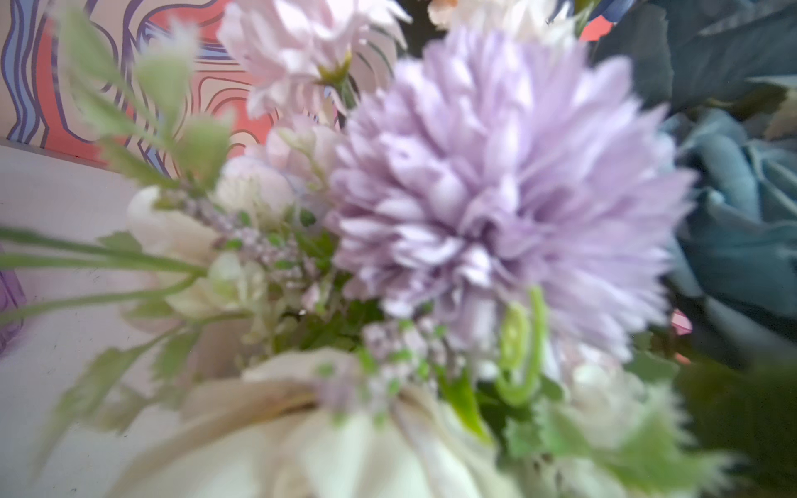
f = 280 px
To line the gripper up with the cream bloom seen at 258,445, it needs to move 3 centimetres left.
